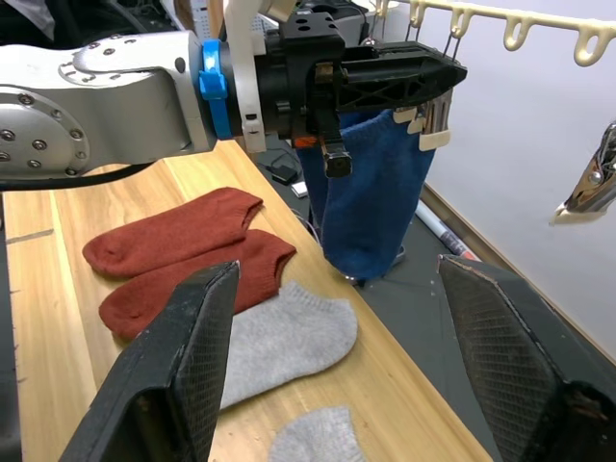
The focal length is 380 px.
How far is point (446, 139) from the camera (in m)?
0.267
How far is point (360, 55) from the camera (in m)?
0.212
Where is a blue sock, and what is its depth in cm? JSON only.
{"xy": [364, 209], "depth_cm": 32.9}
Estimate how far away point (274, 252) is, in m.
0.408
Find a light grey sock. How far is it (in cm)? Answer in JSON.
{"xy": [290, 337], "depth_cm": 34.0}
